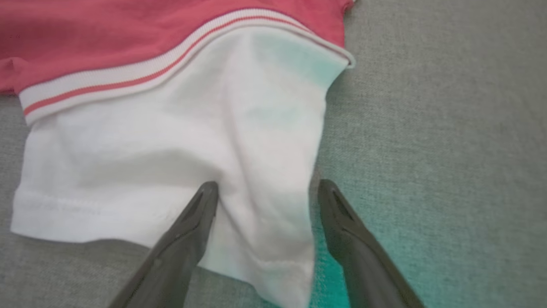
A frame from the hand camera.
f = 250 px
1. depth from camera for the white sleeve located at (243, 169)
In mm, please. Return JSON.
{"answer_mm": 89}
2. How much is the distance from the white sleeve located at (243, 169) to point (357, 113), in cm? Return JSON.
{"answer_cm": 6.9}
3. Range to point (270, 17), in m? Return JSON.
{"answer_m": 0.113}
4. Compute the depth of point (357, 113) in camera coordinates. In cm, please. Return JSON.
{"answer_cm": 12.5}
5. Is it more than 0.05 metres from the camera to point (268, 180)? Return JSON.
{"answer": true}
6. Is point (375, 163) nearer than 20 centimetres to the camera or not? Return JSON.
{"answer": true}
